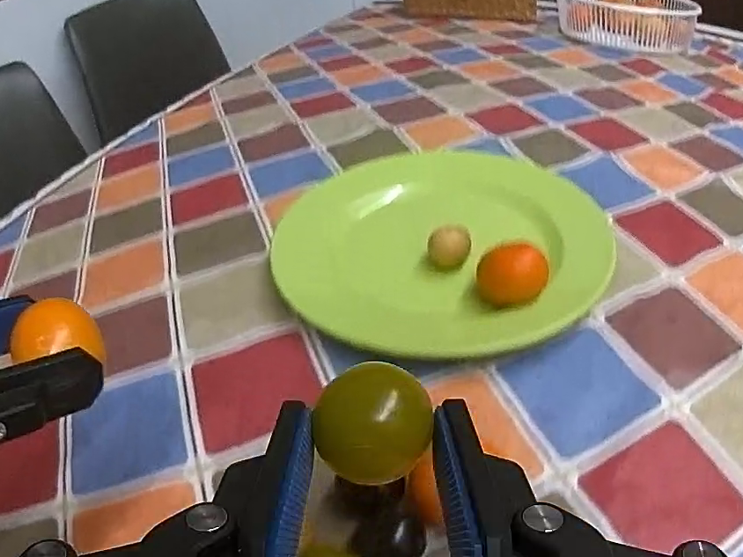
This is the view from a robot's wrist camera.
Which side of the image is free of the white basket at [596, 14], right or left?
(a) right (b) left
b
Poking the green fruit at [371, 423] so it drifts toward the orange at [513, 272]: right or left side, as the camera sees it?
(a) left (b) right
a
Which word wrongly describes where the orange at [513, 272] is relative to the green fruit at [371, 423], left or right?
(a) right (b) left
b
